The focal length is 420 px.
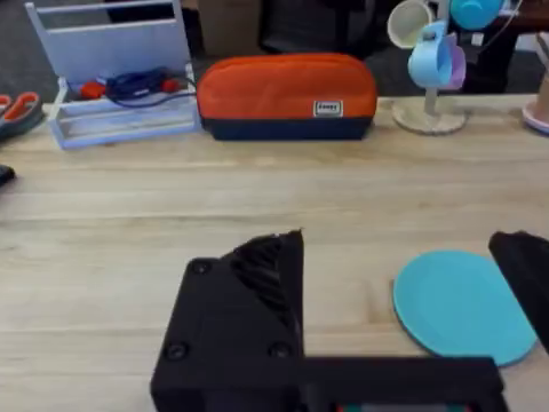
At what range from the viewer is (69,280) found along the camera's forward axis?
39.2 cm

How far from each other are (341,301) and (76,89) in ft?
1.632

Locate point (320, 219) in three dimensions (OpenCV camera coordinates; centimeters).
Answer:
(4.9, 1.4, 43.4)

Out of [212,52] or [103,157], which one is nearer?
[103,157]

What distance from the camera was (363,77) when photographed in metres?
0.520

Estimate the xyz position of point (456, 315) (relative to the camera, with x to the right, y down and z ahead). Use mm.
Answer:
(148, 89, 328)

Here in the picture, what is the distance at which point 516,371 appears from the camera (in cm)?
29.4

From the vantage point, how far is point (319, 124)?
538 millimetres

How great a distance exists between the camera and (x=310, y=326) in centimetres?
33.6

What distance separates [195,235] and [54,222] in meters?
0.154

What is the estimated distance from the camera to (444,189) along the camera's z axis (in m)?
0.457

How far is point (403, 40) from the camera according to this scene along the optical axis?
0.528 m

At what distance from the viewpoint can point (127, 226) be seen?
44.5cm

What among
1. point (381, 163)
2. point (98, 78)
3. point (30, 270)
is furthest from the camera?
point (98, 78)

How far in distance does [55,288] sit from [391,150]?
1.308 ft

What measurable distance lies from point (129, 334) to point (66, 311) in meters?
0.064

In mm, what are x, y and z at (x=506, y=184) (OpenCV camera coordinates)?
(264, -24, 457)

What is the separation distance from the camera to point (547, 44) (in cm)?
49.5

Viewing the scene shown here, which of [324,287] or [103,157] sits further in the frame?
[103,157]

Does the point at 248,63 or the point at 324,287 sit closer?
the point at 324,287

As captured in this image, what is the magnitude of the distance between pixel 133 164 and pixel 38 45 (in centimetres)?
382.2

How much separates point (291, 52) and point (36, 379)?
1.906 m

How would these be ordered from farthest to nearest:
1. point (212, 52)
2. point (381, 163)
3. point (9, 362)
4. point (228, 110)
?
point (212, 52), point (228, 110), point (381, 163), point (9, 362)
